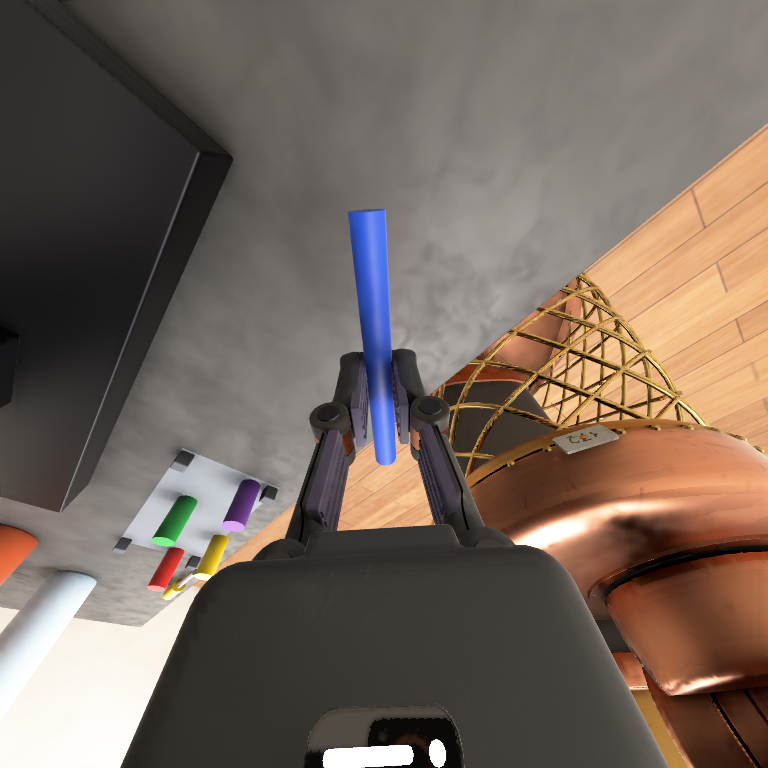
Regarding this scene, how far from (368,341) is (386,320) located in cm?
1.3

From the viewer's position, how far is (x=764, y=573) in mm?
202

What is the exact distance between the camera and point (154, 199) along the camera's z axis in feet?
0.48

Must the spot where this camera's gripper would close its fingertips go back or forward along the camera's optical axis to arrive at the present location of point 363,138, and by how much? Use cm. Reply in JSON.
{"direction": "forward", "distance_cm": 2.6}

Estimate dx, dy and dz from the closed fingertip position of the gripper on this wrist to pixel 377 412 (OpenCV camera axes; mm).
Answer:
(-1, 15, 13)

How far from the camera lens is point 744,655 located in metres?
0.18

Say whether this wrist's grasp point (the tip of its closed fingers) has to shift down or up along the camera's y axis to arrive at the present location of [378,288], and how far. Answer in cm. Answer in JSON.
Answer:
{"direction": "up", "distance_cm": 3.9}

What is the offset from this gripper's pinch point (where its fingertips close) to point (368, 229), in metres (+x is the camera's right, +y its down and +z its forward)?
(-0.003, -0.056, -0.040)

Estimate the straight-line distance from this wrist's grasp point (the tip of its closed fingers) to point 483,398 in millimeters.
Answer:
664

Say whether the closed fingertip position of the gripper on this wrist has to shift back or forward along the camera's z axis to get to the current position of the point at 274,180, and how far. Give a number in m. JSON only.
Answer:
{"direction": "forward", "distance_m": 0.037}

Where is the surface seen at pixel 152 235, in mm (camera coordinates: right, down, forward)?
(-132, -85, 155)

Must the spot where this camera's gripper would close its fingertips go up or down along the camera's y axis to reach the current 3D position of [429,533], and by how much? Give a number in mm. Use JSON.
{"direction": "down", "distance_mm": 31}

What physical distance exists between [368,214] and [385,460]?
0.440 ft

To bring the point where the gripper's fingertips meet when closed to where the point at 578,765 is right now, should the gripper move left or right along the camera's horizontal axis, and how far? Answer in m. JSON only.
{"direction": "right", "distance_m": 0.025}

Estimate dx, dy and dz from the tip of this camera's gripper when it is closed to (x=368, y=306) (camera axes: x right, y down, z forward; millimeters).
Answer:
(-4, -33, -23)

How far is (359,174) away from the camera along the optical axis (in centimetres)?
17.3

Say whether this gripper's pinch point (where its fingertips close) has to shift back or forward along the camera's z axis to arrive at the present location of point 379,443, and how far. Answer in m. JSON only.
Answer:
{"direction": "forward", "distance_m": 0.028}

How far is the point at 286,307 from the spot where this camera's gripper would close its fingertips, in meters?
0.13

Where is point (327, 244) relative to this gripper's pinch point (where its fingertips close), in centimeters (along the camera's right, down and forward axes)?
(-3.9, -10.2, 5.9)
